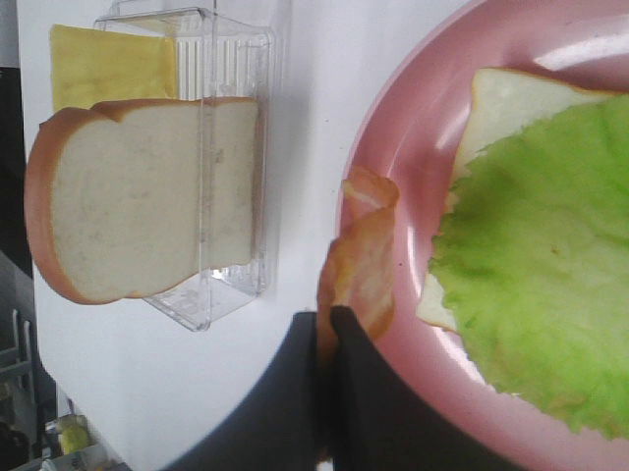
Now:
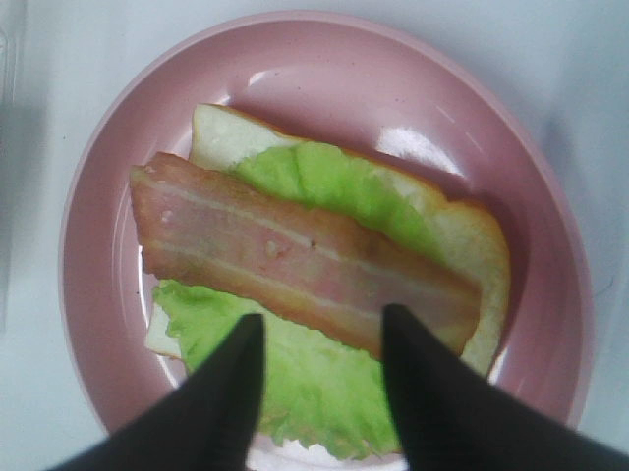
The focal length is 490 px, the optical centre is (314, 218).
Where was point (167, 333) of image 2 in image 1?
[442, 304]
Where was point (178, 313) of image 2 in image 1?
[454, 285]
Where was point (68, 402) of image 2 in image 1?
hidden
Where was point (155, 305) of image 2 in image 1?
[429, 276]
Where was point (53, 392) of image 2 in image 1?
hidden
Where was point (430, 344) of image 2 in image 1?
on the gripper
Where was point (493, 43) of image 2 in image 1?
out of view
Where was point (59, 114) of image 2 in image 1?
[322, 98]
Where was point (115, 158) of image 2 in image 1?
[384, 134]
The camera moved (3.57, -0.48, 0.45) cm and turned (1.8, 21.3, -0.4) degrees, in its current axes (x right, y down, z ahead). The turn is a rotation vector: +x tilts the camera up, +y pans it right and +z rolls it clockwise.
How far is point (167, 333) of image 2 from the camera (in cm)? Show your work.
In image 1: (442, 304)
Lens distortion: small
Without the rotation = (442, 304) rotated by (-1.8, -21.3, 0.4) degrees = (256, 318)
Parallax in x = 256 - 167 = 89 px
Pixels from centre = 256 - 314 = -58 px
Depth = (focal length * move right - pixels from centre * move ahead) / parallax = (490 * 3.57 - (-58) * 0.45) / 89 = (1749.3 - (-26.1)) / 89 = 1775.4 / 89 = 19.9 cm
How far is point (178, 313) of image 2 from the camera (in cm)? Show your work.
In image 1: (454, 285)
Lens distortion: small
Without the rotation = (454, 285) rotated by (-1.8, -21.3, 0.4) degrees = (268, 299)
Parallax in x = 268 - 178 = 90 px
Pixels from centre = 268 - 314 = -46 px
Depth = (focal length * move right - pixels from centre * move ahead) / parallax = (490 * 3.57 - (-46) * 0.45) / 90 = (1749.3 - (-20.7)) / 90 = 1770 / 90 = 19.7 cm
